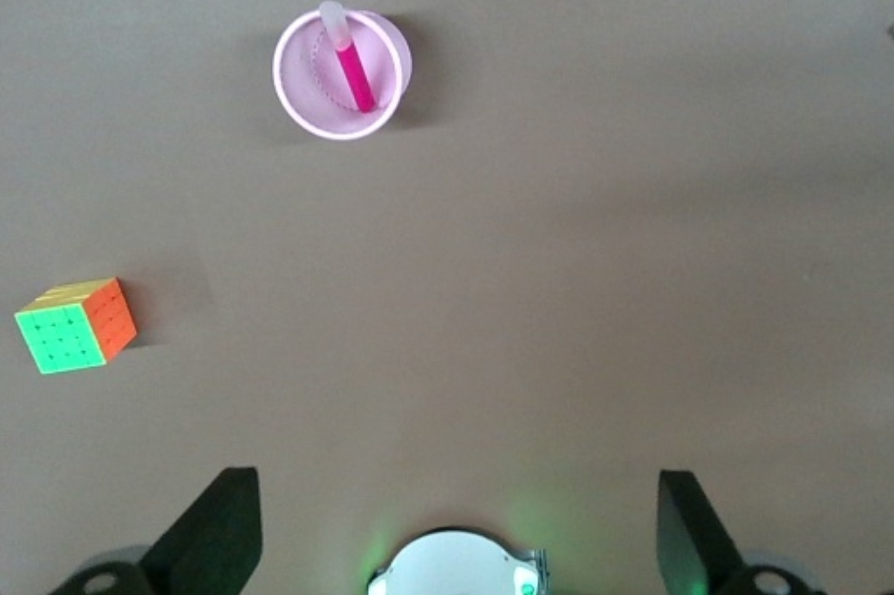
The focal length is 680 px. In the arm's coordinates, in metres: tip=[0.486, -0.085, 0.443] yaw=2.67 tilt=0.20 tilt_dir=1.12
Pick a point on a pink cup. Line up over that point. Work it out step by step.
Pink cup: at (309, 81)
Going straight down, the gripper lands at: (488, 180)
Gap right in the image ~ -0.139 m
Gap up in the image ~ 0.088 m
Image right, in the arm's axes = (cos(yaw), sin(yaw)) = (cos(2.67), sin(2.67)) = (-0.891, 0.454)
Image up, in the arm's axes = (-sin(yaw), cos(yaw)) = (-0.454, -0.891)
Move = gap right * image right + gap up * image up = -0.139 * (-0.891, 0.454) + 0.088 * (-0.454, -0.891) = (0.084, -0.142) m
Goal = tip + move = (0.486, -0.085) + (0.084, -0.142) = (0.570, -0.227) m
Length of the move = sqrt(0.084**2 + (-0.142)**2) = 0.165 m
Lined up before moving (within 0.02 m)? 0.165 >= 0.02, so no
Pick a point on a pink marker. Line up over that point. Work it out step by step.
Pink marker: at (332, 13)
Going straight down, the gripper lands at: (488, 180)
Gap right in the image ~ -0.097 m
Gap up in the image ~ 0.135 m
Image right, in the arm's axes = (cos(yaw), sin(yaw)) = (cos(2.67), sin(2.67)) = (-0.891, 0.454)
Image up, in the arm's axes = (-sin(yaw), cos(yaw)) = (-0.454, -0.891)
Move = gap right * image right + gap up * image up = -0.097 * (-0.891, 0.454) + 0.135 * (-0.454, -0.891) = (0.025, -0.164) m
Goal = tip + move = (0.486, -0.085) + (0.025, -0.164) = (0.511, -0.249) m
Length of the move = sqrt(0.025**2 + (-0.164)**2) = 0.166 m
Lined up before moving (within 0.02 m)? 0.166 >= 0.02, so no
